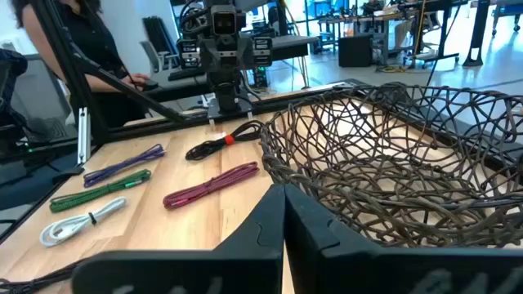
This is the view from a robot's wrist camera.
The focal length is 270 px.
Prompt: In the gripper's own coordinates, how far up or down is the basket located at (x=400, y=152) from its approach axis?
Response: You'd move 10cm down.

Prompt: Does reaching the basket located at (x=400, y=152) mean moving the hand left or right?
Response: From what I can see, right.

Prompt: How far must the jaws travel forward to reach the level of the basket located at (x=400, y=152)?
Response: 31cm in the pointing direction.

